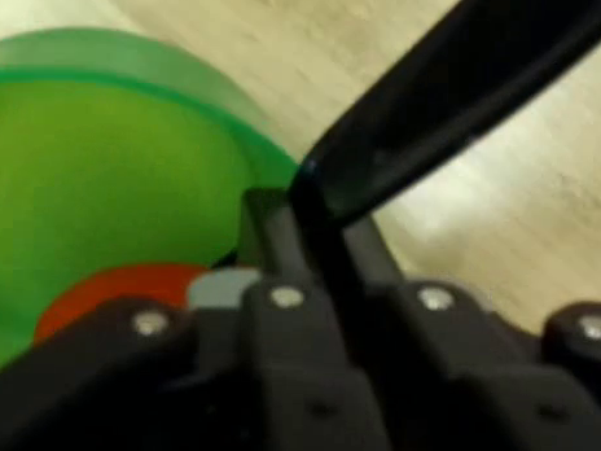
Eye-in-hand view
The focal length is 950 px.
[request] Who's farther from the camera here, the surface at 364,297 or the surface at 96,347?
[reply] the surface at 364,297
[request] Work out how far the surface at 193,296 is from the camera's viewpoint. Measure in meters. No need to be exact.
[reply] Somewhere near 0.14 metres.
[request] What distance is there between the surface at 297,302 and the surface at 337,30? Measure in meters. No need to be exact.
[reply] They're about 0.13 metres apart.
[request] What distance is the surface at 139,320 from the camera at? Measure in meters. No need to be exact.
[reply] The depth is 0.12 metres.
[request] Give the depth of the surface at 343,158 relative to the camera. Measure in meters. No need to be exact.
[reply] About 0.14 metres from the camera.
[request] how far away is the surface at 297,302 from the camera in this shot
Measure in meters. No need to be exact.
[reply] Estimated at 0.13 metres.
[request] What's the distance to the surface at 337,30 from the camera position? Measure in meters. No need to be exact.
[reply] Roughly 0.25 metres.
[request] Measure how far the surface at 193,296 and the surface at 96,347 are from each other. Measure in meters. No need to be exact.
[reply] About 0.03 metres.
